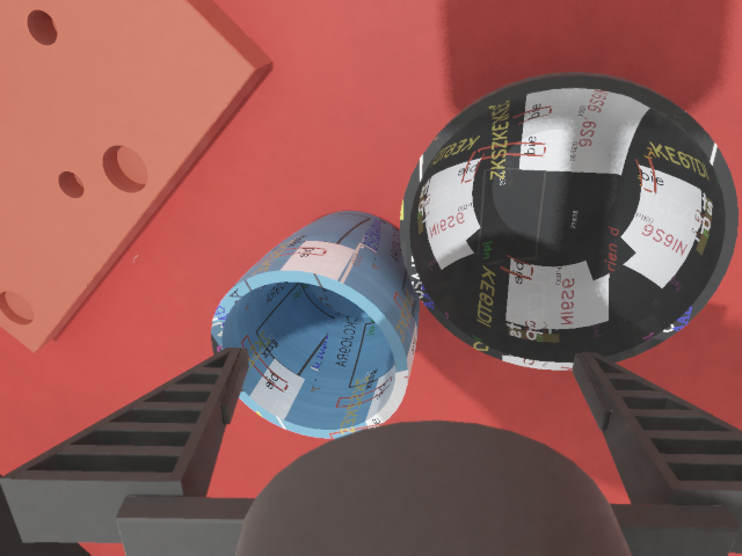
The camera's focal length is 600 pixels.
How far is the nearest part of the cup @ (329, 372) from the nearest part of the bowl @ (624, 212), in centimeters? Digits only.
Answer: 0.6
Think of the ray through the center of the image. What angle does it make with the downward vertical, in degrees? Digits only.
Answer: 32
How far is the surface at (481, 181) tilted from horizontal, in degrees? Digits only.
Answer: 42
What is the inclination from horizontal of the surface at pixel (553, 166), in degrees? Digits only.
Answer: 0
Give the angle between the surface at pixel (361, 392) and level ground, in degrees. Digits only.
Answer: 86
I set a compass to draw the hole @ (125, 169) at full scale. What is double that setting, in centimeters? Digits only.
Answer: 1.9
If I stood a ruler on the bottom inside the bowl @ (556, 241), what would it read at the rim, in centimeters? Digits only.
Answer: 4.1
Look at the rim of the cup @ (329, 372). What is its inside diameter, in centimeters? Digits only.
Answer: 5.8
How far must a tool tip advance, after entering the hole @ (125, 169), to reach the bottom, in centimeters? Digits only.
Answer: 0.9
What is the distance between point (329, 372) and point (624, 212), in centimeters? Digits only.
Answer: 11.9
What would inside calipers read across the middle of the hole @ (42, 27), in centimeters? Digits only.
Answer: 1.2
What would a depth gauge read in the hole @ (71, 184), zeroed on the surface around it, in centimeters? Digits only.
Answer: 1.0
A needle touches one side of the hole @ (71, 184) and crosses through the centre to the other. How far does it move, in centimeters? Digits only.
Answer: 1.1
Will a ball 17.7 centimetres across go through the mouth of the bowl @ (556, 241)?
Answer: no
